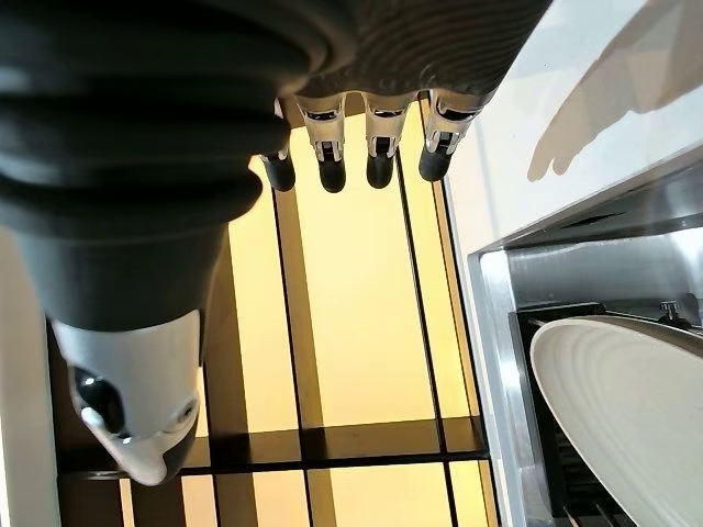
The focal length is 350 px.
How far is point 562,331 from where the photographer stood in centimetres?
20.8

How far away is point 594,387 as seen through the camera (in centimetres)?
22.6

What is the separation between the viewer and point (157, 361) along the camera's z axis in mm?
68

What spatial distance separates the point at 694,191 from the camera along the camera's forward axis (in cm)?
15.1

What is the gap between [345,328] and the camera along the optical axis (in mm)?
743

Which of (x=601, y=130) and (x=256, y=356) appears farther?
(x=256, y=356)

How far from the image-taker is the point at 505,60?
8.2 centimetres

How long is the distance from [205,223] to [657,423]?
26.1 cm

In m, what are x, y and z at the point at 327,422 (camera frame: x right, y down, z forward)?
(-0.015, 0.304, 0.744)

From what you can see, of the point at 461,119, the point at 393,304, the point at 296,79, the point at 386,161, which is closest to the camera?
the point at 296,79

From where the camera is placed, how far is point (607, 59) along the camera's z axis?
140mm

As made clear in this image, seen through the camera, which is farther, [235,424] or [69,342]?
[235,424]

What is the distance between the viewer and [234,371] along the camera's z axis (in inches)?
29.80

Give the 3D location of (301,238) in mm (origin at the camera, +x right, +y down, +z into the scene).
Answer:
(-73, -91, 758)

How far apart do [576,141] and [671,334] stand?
0.323ft

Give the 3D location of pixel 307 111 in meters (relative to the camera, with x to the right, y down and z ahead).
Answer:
(-0.010, -0.063, 0.129)

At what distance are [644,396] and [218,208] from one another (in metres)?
0.247

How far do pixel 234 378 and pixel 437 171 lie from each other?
0.706m

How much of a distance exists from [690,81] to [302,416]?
76.1 cm

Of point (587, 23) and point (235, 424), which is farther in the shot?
point (235, 424)

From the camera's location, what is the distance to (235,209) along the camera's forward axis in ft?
0.210

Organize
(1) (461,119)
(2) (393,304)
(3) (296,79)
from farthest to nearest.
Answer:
(2) (393,304), (1) (461,119), (3) (296,79)

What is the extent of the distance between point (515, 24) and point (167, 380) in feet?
0.331
